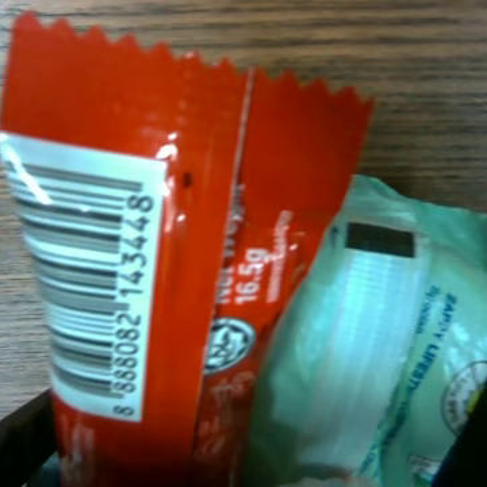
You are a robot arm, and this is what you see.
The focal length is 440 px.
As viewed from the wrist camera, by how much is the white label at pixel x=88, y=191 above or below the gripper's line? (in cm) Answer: up: 5.7cm
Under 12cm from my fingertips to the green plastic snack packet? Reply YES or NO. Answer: YES
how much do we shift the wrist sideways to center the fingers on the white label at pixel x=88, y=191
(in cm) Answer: left: 1.7cm
